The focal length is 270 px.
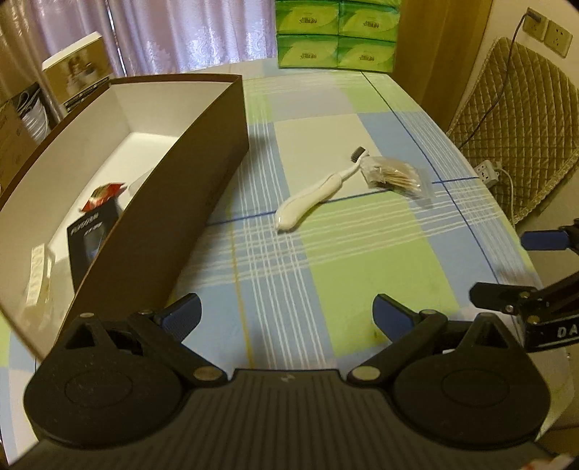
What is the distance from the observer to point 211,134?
10.18 inches

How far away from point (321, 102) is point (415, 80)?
50.7cm

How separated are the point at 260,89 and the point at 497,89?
2.320ft

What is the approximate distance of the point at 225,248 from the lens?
0.944ft

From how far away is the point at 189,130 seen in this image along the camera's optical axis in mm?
216

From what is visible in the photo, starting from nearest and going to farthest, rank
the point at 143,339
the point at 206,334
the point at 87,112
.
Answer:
the point at 143,339 < the point at 206,334 < the point at 87,112

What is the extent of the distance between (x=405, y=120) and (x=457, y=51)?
1.811 feet

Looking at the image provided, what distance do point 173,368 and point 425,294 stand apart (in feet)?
0.869

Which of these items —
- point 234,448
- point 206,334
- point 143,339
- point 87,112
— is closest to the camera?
point 234,448

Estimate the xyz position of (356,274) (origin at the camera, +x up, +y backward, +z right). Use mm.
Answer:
(-43, -271, 69)

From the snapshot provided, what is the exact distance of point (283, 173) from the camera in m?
0.348

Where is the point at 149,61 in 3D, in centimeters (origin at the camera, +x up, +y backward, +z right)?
(91.6, -108.5, -74.9)

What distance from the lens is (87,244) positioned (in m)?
0.234

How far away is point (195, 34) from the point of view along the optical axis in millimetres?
1047

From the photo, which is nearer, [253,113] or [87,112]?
[87,112]

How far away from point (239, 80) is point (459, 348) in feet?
1.044

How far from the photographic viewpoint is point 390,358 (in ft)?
0.219

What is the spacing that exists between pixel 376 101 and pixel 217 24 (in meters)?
1.118

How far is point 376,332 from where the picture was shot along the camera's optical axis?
239 millimetres

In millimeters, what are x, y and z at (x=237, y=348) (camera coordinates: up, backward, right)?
(-106, -229, -49)

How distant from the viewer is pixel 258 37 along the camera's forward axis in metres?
1.125

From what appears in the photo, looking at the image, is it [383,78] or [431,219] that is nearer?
[431,219]

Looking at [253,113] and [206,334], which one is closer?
[206,334]
